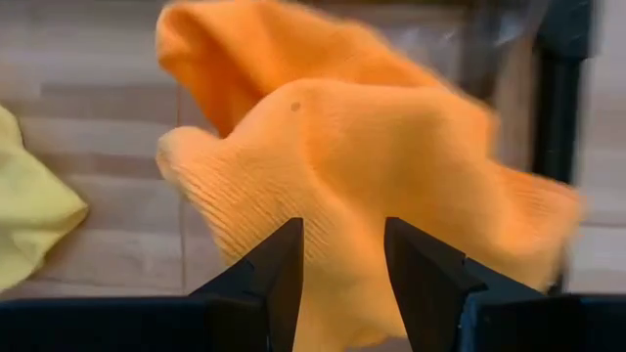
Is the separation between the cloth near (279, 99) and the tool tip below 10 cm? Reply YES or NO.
YES
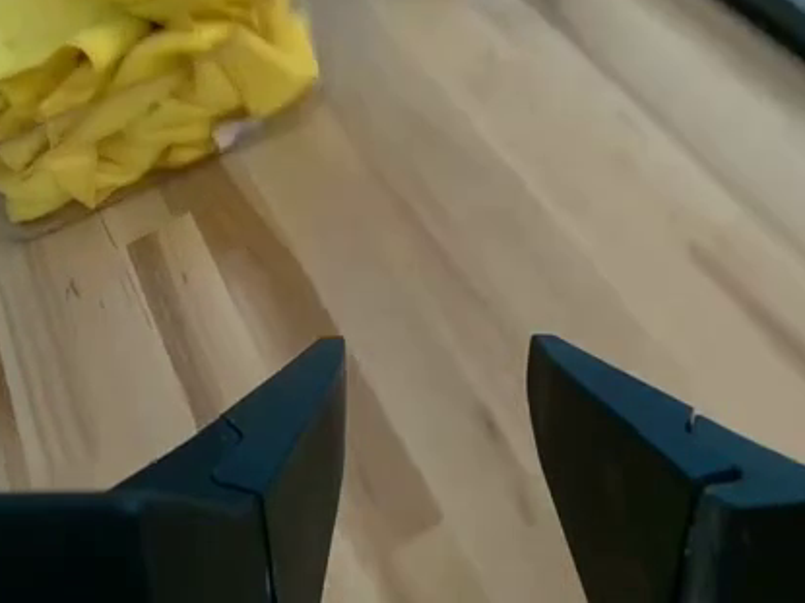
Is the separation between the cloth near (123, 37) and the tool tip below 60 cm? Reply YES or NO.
YES
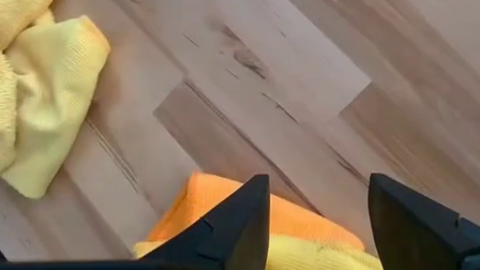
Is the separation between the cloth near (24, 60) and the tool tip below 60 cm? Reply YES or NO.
YES
